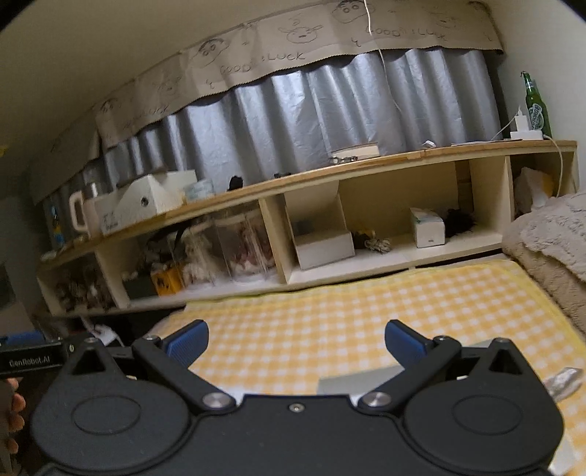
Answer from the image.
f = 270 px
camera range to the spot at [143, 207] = 68.7 centimeters.
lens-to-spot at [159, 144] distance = 99.2 centimeters.
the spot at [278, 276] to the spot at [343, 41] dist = 86.2 centimeters.
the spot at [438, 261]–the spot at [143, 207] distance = 87.0 centimeters.
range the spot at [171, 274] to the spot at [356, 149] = 74.1 centimeters.
